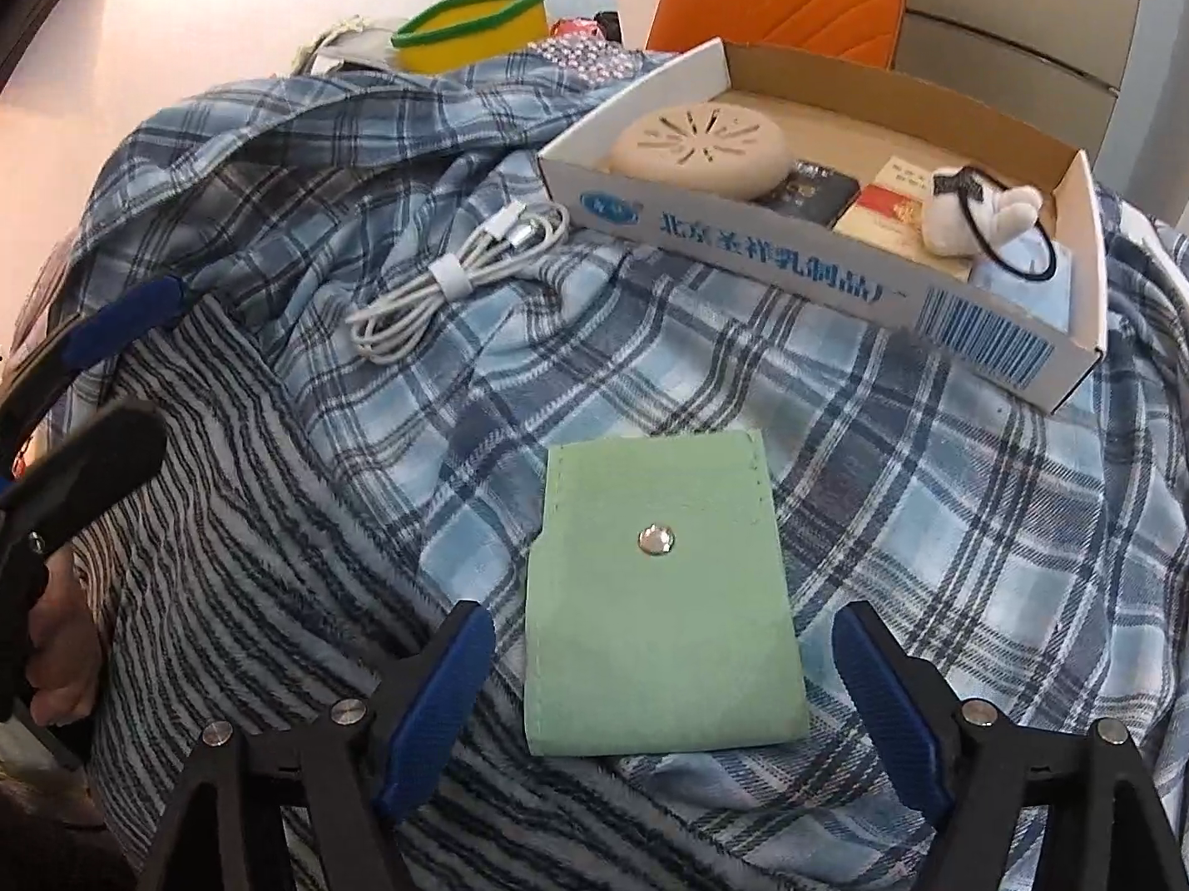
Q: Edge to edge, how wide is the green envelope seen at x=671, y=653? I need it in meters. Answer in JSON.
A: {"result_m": 0.070}
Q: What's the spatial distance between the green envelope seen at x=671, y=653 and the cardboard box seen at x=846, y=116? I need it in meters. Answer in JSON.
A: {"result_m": 0.317}
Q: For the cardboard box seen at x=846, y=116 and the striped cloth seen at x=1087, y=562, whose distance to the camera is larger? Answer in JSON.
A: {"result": "cardboard box"}
